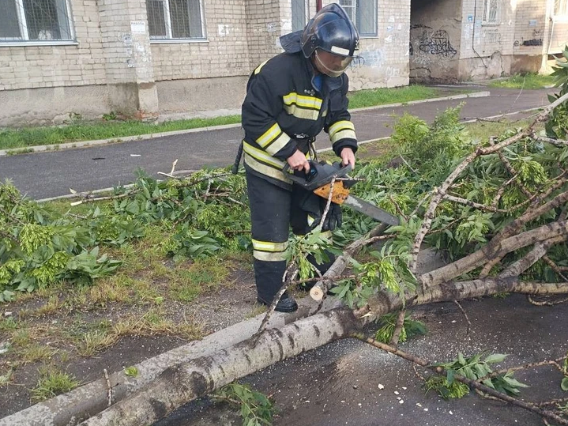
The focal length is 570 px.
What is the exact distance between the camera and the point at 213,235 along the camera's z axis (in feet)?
15.8

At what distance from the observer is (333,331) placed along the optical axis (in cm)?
294

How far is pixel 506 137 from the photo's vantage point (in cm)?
430

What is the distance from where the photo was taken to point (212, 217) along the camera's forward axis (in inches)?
189

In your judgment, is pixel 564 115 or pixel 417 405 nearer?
pixel 417 405

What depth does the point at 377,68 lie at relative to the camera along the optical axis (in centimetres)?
1658

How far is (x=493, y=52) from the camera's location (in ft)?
67.1

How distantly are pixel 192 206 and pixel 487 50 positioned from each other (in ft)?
59.3

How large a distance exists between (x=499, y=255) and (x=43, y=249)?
10.0ft

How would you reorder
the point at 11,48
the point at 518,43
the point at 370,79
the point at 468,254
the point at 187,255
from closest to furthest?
the point at 468,254
the point at 187,255
the point at 11,48
the point at 370,79
the point at 518,43

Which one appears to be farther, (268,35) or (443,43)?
(443,43)

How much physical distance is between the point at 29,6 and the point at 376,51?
923 cm

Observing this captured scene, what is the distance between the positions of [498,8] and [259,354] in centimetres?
2067

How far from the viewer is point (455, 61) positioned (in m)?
19.2

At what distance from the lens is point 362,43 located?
1590cm

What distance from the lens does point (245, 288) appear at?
4.11 m

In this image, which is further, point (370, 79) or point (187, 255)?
point (370, 79)

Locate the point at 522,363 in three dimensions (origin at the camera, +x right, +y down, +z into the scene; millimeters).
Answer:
(1385, 876, 3264)

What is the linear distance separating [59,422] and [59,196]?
399 cm

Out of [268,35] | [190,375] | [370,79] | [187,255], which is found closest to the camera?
[190,375]

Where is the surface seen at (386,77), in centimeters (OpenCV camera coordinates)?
(306, -402, 1694)

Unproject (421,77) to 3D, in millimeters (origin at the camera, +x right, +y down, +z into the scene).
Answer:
(4951, -4862, 20448)

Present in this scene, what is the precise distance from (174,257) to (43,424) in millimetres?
2040
